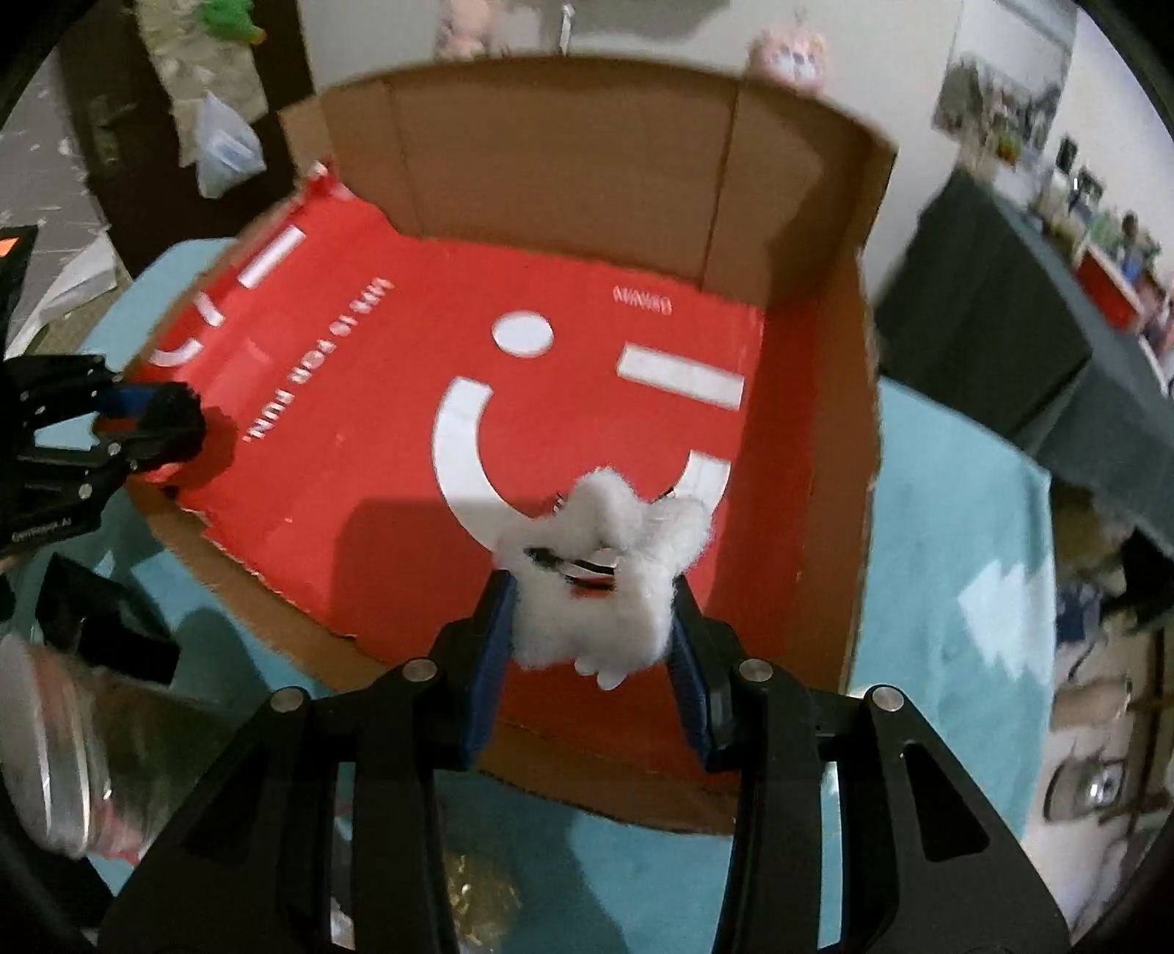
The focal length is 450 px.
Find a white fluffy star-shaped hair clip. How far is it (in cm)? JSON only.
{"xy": [617, 630], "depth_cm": 9.7}
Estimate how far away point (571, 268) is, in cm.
26.6
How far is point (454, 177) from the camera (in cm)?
24.2
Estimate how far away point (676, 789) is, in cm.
11.6
